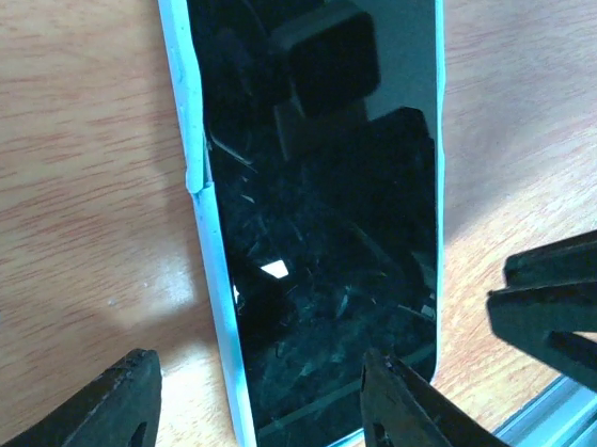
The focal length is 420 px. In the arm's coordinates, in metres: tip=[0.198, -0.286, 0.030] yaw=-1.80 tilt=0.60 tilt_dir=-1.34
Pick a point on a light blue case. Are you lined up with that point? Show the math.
Light blue case: pixel (184, 68)
Going straight down, the gripper lands at: (237, 351)
Error right in the image ≈ -0.012 m
Error up in the image ≈ 0.066 m
Image right, in the arm's axes = (cos(yaw), sin(yaw)) = (cos(-1.80), sin(-1.80)) = (-0.227, -0.974)
Image up, in the arm's axes = (-sin(yaw), cos(yaw)) = (0.974, -0.227)
Move = error right · image right + error up · image up = -0.012 · (-0.227, -0.974) + 0.066 · (0.974, -0.227) = (0.067, -0.003) m
Goal = tip + move = (0.198, -0.286) + (0.067, -0.003) = (0.265, -0.289) m
Distance to move = √(0.067² + (-0.003)²) = 0.067 m
Lined up (within 0.02 m)? 0.067 ≥ 0.02, so no
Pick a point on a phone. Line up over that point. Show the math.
Phone: pixel (308, 74)
Going straight down, the gripper lands at: (237, 351)
Error right in the image ≈ 0.019 m
Error up in the image ≈ 0.067 m
Image right, in the arm's axes = (cos(yaw), sin(yaw)) = (cos(-1.80), sin(-1.80)) = (-0.227, -0.974)
Image up, in the arm's axes = (-sin(yaw), cos(yaw)) = (0.974, -0.227)
Move = error right · image right + error up · image up = 0.019 · (-0.227, -0.974) + 0.067 · (0.974, -0.227) = (0.061, -0.034) m
Goal = tip + move = (0.198, -0.286) + (0.061, -0.034) = (0.259, -0.320) m
Distance to move = √(0.061² + (-0.034)²) = 0.070 m
Lined up before moving (within 0.02 m)? 0.070 ≥ 0.02, so no
